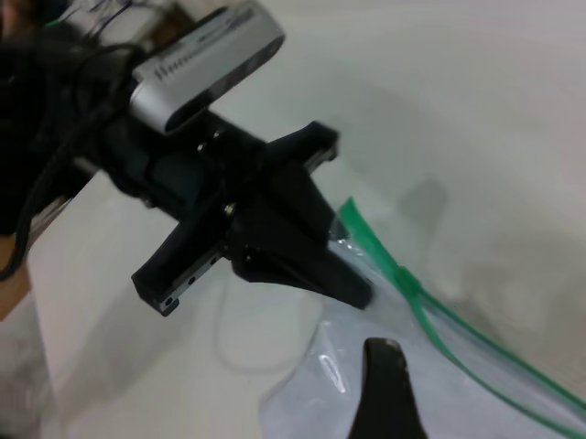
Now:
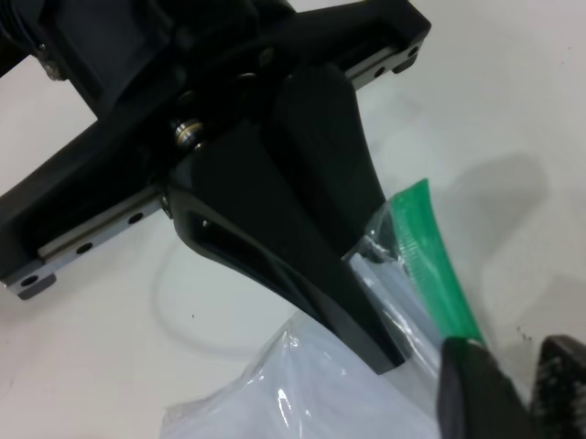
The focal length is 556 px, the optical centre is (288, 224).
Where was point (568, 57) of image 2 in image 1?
[464, 149]
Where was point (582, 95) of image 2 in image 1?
[477, 175]
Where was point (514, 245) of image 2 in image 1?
[449, 283]
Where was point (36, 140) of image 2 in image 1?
[98, 264]
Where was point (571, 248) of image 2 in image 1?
[483, 279]
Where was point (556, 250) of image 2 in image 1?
[475, 282]
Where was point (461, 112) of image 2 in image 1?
[403, 197]
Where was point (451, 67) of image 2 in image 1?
[392, 166]
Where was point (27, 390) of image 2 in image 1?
out of view
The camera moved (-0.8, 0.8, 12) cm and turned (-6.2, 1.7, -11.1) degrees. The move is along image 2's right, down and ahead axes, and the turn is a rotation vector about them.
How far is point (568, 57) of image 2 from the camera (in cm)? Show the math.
In image 1: (464, 149)
Lens distortion: small
With the camera's turn undone = (464, 149) rotated by (6.2, -1.7, 11.1) degrees = (466, 122)
Shift in x = 466 − 568 = -102 px
Pixels from centre = 466 − 288 = 178 px
Depth = (focal length × move right − pixels from centre × move ahead) / shift = (556 × (-0.8) − 178 × 12) / (-102) = (-444.8 − 2136) / (-102) = -2580.8 / (-102) = 25.3 cm
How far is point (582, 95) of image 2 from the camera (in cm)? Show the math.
In image 1: (477, 175)
Lens distortion: small
With the camera's turn undone = (477, 175) rotated by (6.2, -1.7, 11.1) degrees = (473, 151)
Shift in x = 473 − 582 = -109 px
Pixels from centre = 473 − 288 = 185 px
Depth = (focal length × move right − pixels from centre × move ahead) / shift = (556 × (-0.8) − 185 × 12) / (-109) = (-444.8 − 2220) / (-109) = -2664.8 / (-109) = 24.4 cm
